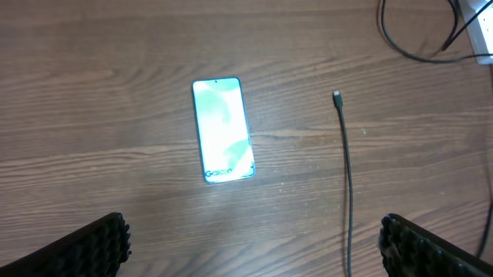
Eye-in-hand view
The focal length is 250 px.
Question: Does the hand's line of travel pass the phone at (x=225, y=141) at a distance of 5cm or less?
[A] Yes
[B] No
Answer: B

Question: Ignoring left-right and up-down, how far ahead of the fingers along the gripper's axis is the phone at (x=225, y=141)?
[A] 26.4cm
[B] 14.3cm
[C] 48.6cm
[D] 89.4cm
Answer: A

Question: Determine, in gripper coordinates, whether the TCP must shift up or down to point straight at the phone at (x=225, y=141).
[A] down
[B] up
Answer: A

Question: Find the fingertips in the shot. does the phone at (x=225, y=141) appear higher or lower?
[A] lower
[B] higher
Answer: B

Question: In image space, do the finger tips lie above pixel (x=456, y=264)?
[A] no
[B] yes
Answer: B

